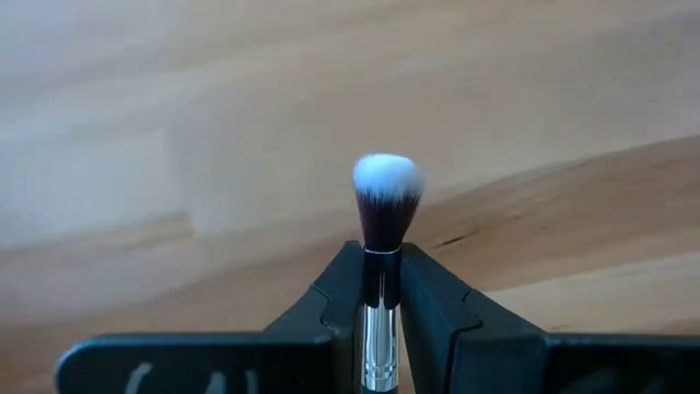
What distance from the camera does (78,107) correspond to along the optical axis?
0.428 feet

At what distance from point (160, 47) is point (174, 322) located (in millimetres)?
105

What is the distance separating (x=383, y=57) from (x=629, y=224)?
0.381 feet

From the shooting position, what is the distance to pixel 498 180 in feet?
0.444

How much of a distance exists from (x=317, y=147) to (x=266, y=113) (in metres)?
0.023

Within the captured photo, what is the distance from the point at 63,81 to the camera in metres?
0.129

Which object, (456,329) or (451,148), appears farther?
(451,148)

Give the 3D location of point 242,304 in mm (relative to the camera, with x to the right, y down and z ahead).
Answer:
(-44, 41, 141)

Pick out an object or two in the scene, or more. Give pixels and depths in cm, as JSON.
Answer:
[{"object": "silver collar", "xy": [378, 329], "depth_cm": 9.7}]

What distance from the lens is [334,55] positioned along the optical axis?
0.129 m

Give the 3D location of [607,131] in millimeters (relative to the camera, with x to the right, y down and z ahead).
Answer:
(97, -26, 133)

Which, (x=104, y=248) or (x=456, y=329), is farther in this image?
(x=104, y=248)

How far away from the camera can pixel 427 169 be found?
13.5cm

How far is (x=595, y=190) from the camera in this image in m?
0.136

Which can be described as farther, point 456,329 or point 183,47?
point 183,47

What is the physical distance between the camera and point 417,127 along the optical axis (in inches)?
5.22

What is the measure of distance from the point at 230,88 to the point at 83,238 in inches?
3.23

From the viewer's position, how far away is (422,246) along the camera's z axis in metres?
0.139
